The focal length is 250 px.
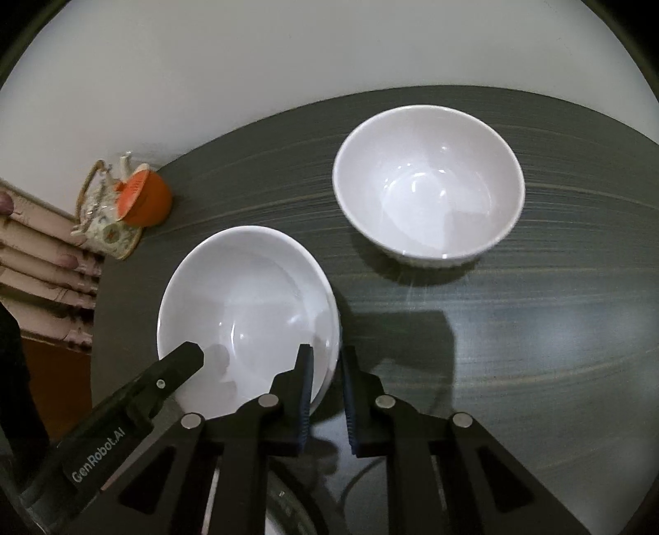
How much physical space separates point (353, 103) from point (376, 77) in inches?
1.77

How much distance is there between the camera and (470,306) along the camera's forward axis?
0.151 metres

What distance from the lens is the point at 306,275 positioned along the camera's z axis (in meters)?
0.125

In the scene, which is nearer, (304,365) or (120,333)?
(304,365)

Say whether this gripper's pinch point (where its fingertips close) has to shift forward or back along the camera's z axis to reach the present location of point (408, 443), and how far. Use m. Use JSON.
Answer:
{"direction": "back", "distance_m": 0.073}

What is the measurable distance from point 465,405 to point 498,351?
0.042m

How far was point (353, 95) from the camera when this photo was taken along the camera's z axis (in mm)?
242

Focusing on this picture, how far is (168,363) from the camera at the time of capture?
0.372ft

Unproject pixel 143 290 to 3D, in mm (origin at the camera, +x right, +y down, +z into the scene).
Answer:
(-253, 9, 287)

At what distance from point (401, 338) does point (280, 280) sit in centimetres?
8.8

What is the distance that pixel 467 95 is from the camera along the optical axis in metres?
0.190

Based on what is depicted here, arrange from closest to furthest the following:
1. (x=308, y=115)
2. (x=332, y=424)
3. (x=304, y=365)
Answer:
(x=304, y=365)
(x=332, y=424)
(x=308, y=115)

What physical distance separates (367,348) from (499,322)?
0.096 metres

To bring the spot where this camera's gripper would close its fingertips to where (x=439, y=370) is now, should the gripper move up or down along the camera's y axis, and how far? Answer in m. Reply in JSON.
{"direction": "down", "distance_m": 0.021}

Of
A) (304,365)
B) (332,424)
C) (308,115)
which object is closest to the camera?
(304,365)

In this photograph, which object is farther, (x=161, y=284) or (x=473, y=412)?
(x=161, y=284)

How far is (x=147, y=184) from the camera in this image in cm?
24.8

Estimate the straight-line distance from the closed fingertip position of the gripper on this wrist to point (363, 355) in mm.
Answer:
49

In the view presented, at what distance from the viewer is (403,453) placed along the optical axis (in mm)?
52

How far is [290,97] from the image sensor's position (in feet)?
0.829

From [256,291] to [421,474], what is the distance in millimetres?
133

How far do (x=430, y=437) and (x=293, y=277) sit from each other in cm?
10.5

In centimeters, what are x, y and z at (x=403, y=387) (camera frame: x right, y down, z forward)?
(5.3, 7.0, 15.4)

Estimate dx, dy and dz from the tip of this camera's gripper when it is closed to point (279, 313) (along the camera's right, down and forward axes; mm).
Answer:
(-29, -18, 27)

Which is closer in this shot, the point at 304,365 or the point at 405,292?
the point at 304,365

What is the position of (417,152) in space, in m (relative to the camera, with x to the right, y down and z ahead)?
(0.067, -0.094, 0.155)

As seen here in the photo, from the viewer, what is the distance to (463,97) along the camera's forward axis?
191 millimetres
